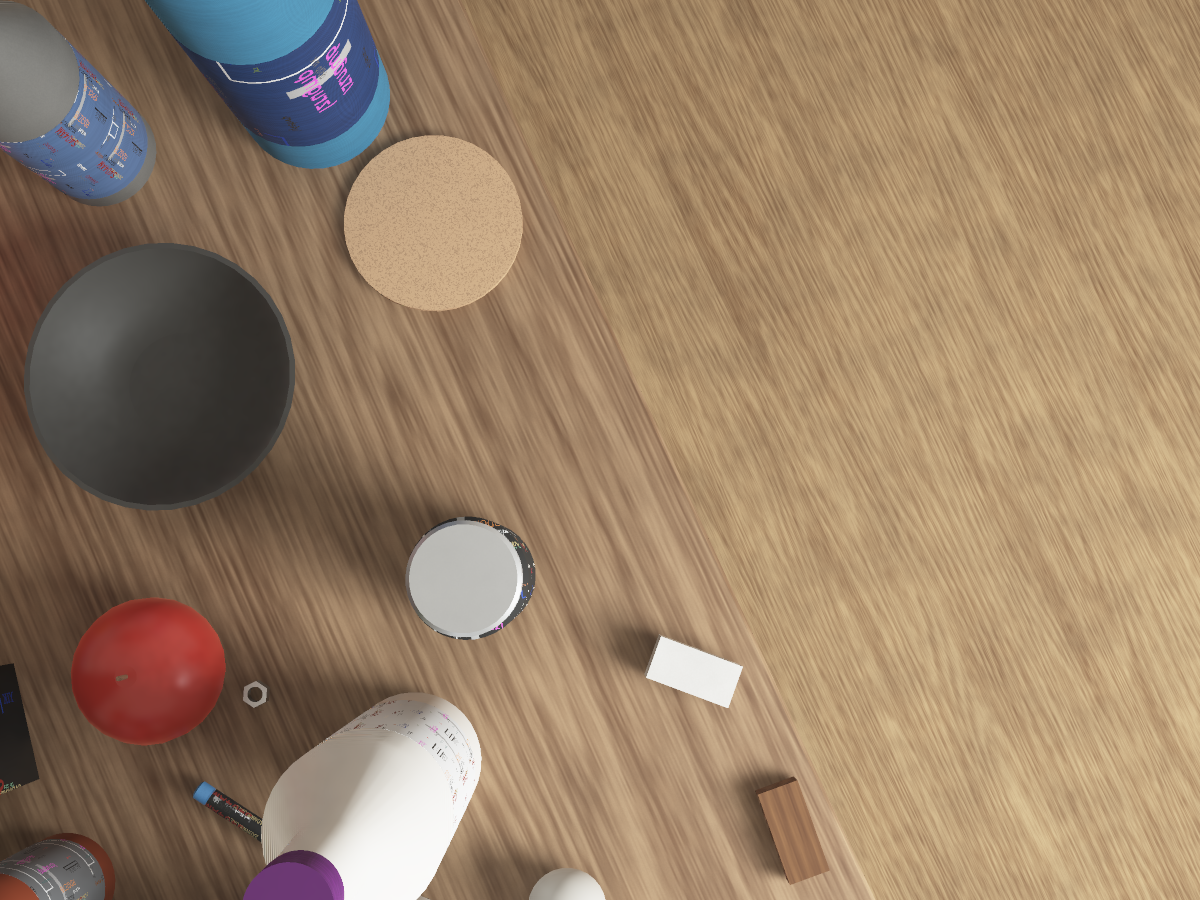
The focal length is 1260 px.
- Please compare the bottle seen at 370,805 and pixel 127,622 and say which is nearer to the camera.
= bottle seen at 370,805
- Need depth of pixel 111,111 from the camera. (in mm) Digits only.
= 664
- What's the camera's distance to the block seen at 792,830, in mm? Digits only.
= 693
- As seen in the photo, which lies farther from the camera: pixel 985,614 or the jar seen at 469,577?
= pixel 985,614
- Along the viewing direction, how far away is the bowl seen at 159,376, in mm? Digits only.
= 719
